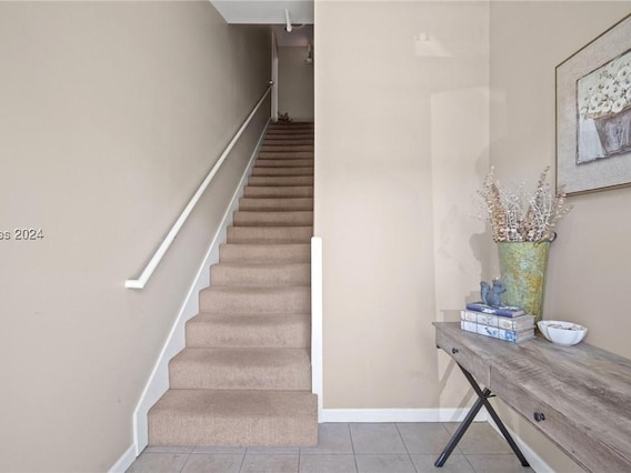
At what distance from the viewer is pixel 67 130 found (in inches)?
49.3

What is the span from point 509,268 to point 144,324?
186 centimetres

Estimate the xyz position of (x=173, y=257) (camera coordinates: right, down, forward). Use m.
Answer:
(-0.91, 0.13, 2.12)

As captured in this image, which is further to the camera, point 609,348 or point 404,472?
point 404,472

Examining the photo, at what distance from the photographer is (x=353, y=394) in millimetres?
2091

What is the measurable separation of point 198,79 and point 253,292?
5.46 ft

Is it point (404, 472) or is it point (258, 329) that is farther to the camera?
point (258, 329)

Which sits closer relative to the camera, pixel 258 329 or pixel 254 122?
pixel 258 329

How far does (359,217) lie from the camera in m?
2.12

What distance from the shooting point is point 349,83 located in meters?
2.14

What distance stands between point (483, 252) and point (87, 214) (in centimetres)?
216

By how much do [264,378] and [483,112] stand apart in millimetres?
2161

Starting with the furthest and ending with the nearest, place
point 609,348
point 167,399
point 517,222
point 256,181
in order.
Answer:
point 256,181 > point 167,399 > point 517,222 > point 609,348

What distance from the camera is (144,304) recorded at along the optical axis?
178cm

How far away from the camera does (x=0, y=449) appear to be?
1015 millimetres

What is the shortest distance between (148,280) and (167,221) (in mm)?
415

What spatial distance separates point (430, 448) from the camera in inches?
72.1

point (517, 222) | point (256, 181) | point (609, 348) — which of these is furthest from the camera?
point (256, 181)

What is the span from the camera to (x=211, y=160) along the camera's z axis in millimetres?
2735

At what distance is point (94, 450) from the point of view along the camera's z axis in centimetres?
140

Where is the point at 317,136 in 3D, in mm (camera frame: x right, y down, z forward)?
(10, -656, 2154)

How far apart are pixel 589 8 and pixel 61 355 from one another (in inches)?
98.5

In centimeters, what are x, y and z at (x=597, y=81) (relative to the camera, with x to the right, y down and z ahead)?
(109, -60, 130)
